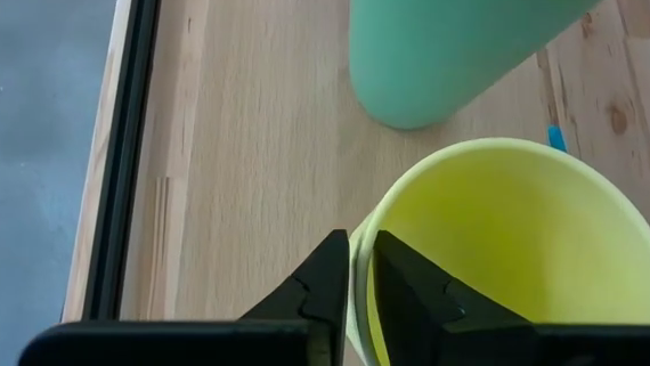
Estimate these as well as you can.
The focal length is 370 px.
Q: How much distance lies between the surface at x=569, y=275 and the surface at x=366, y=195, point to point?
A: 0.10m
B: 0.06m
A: A: 0.10m
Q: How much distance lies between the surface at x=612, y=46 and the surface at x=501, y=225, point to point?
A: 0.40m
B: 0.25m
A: A: 0.40m
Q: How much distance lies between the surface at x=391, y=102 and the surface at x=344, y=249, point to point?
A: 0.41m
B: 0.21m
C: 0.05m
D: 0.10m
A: D: 0.10m
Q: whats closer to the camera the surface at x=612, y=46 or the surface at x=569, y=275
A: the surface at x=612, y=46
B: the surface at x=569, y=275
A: B: the surface at x=569, y=275
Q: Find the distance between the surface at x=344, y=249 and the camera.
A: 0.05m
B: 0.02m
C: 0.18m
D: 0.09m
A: D: 0.09m
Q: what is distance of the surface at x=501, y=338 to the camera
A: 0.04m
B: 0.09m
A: A: 0.04m
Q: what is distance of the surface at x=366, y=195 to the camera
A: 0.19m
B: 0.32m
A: A: 0.19m
